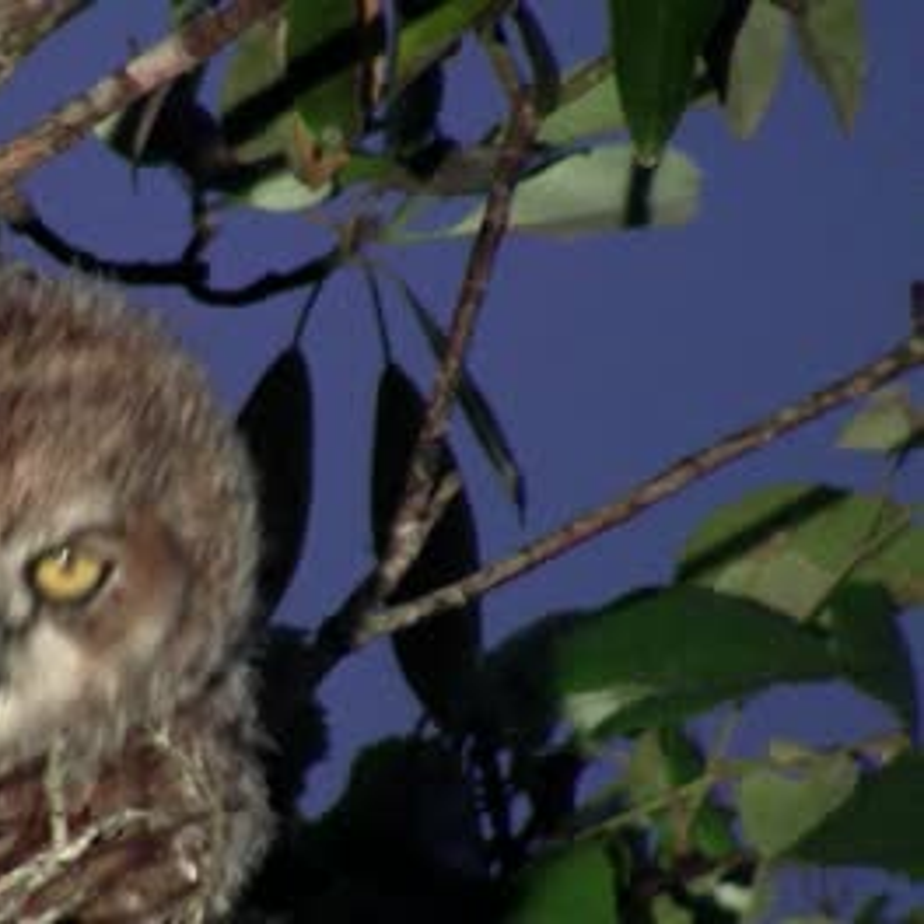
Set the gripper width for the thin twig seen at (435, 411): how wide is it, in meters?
Close to 0.004 meters.
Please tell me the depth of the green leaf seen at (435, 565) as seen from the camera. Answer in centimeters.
Maybe 80.5 centimeters.
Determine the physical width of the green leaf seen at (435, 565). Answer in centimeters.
I'd estimate 2.2 centimeters.
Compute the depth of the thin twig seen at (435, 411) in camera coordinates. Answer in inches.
It's 27.7 inches away.
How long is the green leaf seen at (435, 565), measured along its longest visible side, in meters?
0.078 meters end to end.
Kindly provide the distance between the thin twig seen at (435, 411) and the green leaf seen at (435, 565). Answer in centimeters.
My estimate is 10.6 centimeters.
